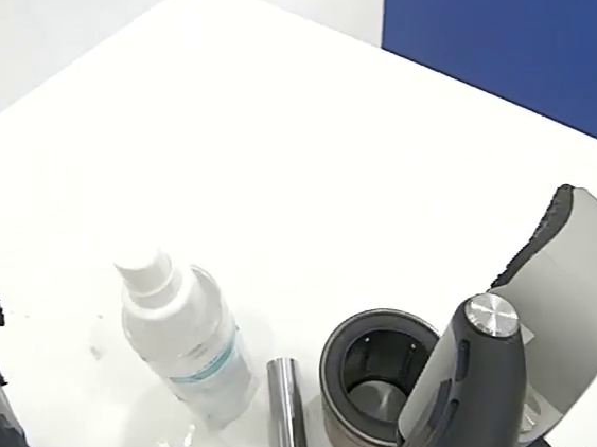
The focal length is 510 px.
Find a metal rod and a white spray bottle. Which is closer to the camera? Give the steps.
Metal rod: pixel (288, 430), depth ≈ 24.7 cm
White spray bottle: pixel (185, 327), depth ≈ 18.5 cm
Depths: 18.5 < 24.7
Answer: white spray bottle
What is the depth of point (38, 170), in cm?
40.7
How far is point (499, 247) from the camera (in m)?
0.292
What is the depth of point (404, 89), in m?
0.382
